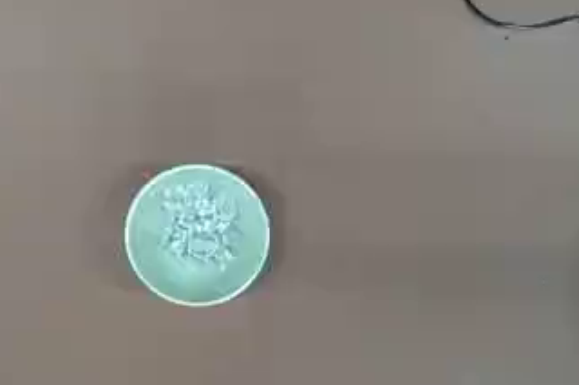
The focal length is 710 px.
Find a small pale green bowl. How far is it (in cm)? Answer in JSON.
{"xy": [183, 282], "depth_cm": 61.9}
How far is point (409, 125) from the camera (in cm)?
62.3
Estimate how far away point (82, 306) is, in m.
0.655
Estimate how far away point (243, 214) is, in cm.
61.3
